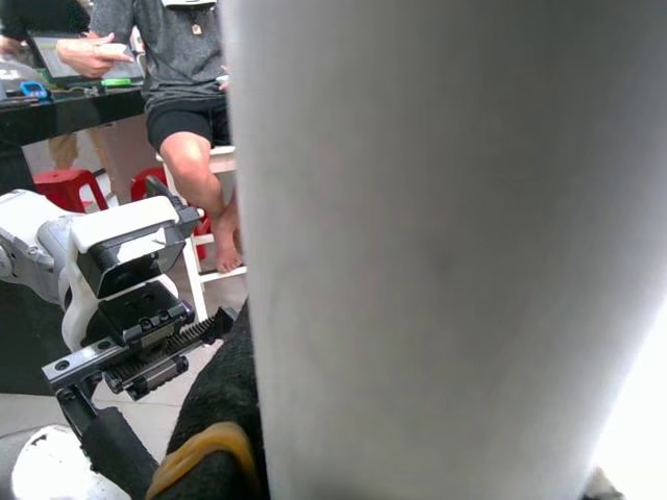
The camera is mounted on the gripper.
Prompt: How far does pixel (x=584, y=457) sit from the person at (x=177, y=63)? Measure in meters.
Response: Roughly 1.319 m

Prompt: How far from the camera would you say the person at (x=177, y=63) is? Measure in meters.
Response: Roughly 1.174 m

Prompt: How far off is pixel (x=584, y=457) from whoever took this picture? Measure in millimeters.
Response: Roughly 63 mm

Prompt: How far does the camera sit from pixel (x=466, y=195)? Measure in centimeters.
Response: Roughly 4.8 cm

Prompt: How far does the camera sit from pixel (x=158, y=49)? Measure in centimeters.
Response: Roughly 115.1 cm

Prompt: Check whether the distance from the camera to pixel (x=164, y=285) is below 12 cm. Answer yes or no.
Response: No

